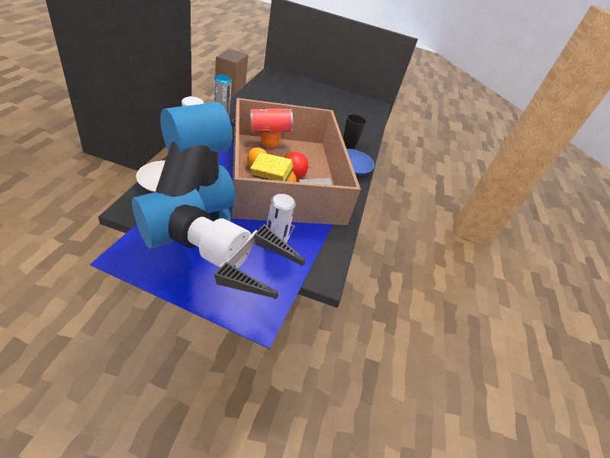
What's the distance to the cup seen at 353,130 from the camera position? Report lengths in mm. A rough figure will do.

1215 mm.

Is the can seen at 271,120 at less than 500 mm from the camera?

No.

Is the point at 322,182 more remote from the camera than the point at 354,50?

No.

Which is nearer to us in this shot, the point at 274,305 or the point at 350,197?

The point at 274,305.

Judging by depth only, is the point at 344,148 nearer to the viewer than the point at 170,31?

Yes.

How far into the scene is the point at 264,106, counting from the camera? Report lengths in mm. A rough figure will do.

1139 mm.

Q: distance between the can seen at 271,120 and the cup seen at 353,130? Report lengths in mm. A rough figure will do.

291 mm.

